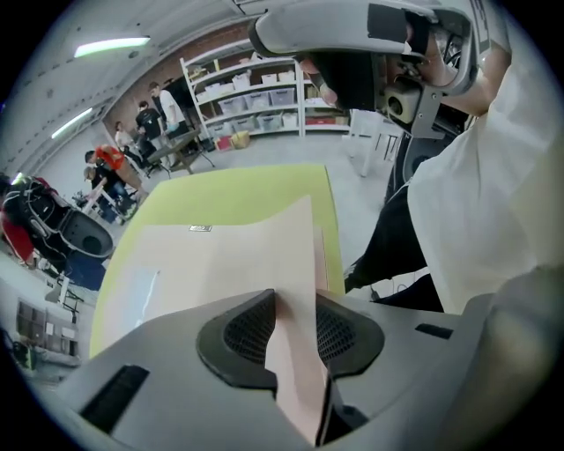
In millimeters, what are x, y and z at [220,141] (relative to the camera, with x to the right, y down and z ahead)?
(-1480, -1893, 2539)

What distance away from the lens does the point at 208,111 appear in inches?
96.50

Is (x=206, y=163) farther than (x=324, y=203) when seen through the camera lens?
Yes

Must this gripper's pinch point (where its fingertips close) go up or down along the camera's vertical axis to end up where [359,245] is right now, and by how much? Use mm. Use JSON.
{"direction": "down", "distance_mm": 134}

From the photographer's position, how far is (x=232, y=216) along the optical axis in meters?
0.267

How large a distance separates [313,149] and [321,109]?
1.339 m

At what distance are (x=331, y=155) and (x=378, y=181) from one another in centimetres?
87.0

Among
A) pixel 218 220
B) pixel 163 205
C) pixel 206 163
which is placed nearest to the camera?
pixel 218 220

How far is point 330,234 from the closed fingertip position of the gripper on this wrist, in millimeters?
131

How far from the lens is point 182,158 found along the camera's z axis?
1378mm

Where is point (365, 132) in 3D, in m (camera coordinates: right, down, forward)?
(1.656, -1.946, 2.220)

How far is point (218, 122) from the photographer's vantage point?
2673 mm

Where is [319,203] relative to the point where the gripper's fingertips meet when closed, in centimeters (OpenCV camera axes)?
(5.8, -9.5, 14.9)

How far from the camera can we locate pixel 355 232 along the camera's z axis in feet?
3.952

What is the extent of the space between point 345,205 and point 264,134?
275.8cm

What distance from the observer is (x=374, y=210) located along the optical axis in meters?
1.313

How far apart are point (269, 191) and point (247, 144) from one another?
2.967 metres

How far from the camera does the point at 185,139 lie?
1374 millimetres

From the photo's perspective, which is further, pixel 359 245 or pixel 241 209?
pixel 359 245

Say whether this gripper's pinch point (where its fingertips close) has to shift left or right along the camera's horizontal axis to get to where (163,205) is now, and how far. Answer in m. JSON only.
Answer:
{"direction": "left", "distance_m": 0.388}

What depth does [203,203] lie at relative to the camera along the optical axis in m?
0.301

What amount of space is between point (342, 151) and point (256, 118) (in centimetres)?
196.1

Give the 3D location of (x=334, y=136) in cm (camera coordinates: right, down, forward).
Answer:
(104.5, -193.9, 249.0)

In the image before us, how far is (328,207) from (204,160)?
3.207 m

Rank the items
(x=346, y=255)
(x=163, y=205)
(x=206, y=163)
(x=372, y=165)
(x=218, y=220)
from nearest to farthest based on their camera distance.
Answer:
(x=218, y=220), (x=163, y=205), (x=346, y=255), (x=372, y=165), (x=206, y=163)

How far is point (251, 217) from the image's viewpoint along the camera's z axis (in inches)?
10.21
